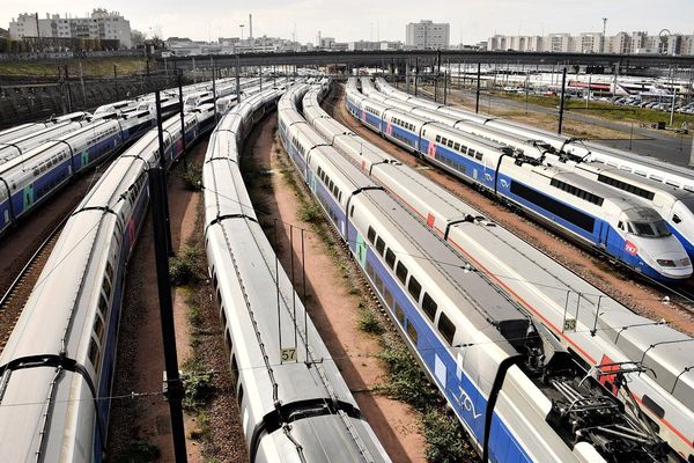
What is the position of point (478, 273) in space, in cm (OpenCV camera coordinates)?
(422, 136, 1878)

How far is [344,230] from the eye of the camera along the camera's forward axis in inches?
1195

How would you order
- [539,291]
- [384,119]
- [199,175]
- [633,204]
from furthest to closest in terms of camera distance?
[384,119], [199,175], [633,204], [539,291]

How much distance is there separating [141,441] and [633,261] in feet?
72.9

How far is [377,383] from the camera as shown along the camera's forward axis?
778 inches

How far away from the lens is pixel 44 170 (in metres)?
38.9

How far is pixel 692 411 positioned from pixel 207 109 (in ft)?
232

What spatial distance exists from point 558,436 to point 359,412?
14.2 ft

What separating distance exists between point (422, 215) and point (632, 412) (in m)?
15.0

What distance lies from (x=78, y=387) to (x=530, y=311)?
544 inches

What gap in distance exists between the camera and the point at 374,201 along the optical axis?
27344 mm

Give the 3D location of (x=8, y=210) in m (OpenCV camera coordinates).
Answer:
(-19.00, -1.20, 32.78)

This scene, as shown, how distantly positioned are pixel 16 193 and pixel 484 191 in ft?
98.7

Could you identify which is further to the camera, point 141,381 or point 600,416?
point 141,381

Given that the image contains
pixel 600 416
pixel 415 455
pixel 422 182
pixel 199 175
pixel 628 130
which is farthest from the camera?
pixel 628 130

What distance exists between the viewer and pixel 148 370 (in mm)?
20375

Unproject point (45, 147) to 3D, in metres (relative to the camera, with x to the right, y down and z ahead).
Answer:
(-21.95, -6.11, 42.53)

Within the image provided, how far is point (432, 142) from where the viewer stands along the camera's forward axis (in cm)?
5047

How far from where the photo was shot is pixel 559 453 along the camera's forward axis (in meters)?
11.9

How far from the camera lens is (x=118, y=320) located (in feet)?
72.1

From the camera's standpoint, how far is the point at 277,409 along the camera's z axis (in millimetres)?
13078

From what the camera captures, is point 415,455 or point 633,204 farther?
point 633,204

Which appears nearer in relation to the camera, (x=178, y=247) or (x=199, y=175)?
(x=178, y=247)
